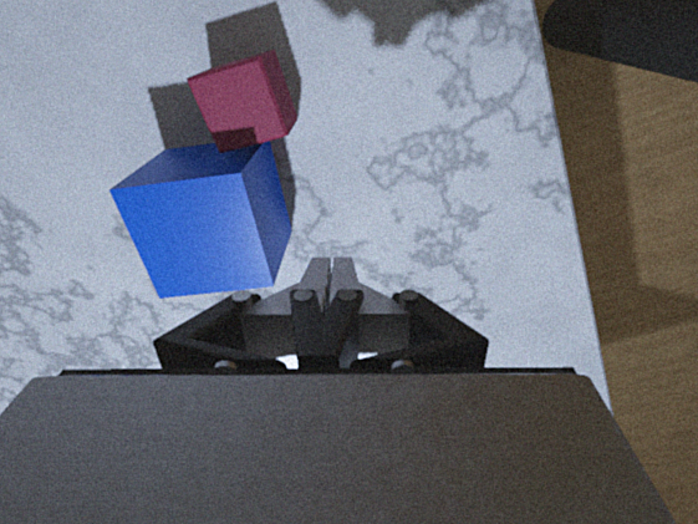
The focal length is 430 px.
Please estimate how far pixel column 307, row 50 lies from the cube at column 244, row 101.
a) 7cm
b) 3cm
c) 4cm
c
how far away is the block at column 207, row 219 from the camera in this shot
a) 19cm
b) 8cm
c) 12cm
a
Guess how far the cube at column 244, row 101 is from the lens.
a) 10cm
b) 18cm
b
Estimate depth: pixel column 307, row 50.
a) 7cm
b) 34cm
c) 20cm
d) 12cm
c
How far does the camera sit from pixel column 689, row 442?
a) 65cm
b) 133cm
b
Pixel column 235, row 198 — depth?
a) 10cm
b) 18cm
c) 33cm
b
